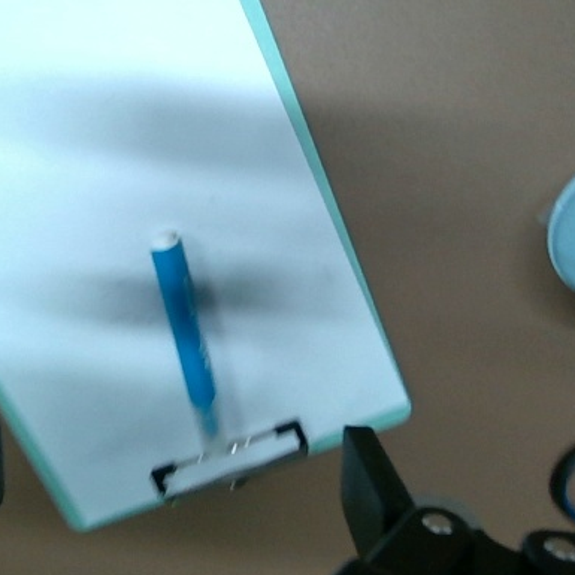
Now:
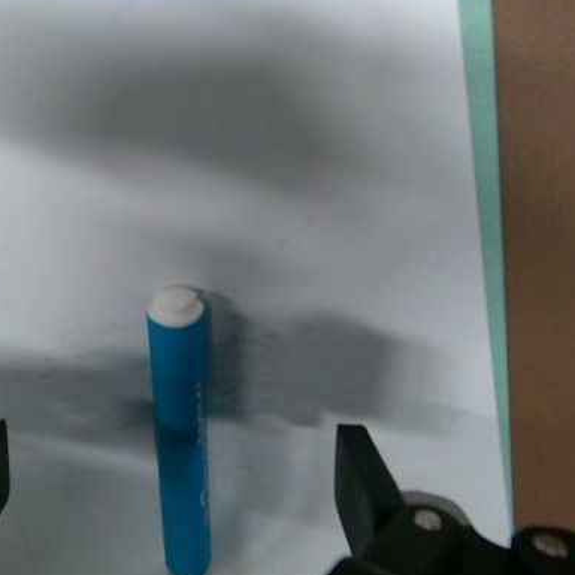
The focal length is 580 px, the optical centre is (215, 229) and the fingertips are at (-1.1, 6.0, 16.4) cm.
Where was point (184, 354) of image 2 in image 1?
[174, 267]
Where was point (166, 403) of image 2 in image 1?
[169, 297]
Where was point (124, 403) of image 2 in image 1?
[148, 307]
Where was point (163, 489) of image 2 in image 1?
[178, 349]
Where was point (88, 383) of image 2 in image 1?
[125, 299]
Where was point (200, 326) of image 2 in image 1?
[178, 248]
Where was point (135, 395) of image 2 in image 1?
[152, 301]
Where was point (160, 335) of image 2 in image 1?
[158, 257]
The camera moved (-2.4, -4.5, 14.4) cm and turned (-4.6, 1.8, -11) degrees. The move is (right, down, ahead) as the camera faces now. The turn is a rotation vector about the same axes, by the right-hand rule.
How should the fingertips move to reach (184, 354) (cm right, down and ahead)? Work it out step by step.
Match in image 1: (174, 267)
Lens distortion: small
With the camera's turn undone = (174, 267) rotated by (4.6, -1.8, 11) degrees = (154, 210)
Disparity in y = 210 - 354 = -144 px
Pixels from centre = 210 - 229 = -19 px
Depth = (focal length * move down - pixels from centre * move ahead) / disparity = (580 * (-4.5) - (-19) * 14.4) / (-144) = (-2610 - (-273.6)) / (-144) = -2336.4 / (-144) = 16.2 cm
Right of the camera = (x - centre x) * depth / focal length = (184 - 215) * 16.2 / 580 = -0.9 cm
Down from the camera = (y - centre y) * depth / focal length = (354 - 229) * 16.2 / 580 = 3.5 cm
Offset = (right, down, depth) - fingertips = (-0.9, 3.5, 16.2) - (-1.1, 6.0, 16.4) = (0.2, -2.5, -0.2) cm
Would closing now pinch that exact spot? no
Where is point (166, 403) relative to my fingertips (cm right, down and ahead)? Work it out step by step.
Match in image 1: (169, 297)
Lens distortion: small
With the camera's turn undone = (169, 297) rotated by (4.6, -1.8, 11) degrees = (143, 239)
Disparity in y = 239 - 403 = -164 px
Pixels from centre = 239 - 229 = 10 px
Depth = (focal length * move down - pixels from centre * move ahead) / disparity = (580 * (-4.5) - 10 * 14.4) / (-164) = (-2610 - 144) / (-164) = -2754 / (-164) = 16.8 cm
Right of the camera = (x - centre x) * depth / focal length = (166 - 215) * 16.8 / 580 = -1.4 cm
Down from the camera = (y - centre y) * depth / focal length = (403 - 229) * 16.8 / 580 = 5.0 cm
Offset = (right, down, depth) - fingertips = (-1.4, 5.0, 16.8) - (-1.1, 6.0, 16.4) = (-0.3, -1.0, 0.4) cm
Would closing now pinch that exact spot? maybe
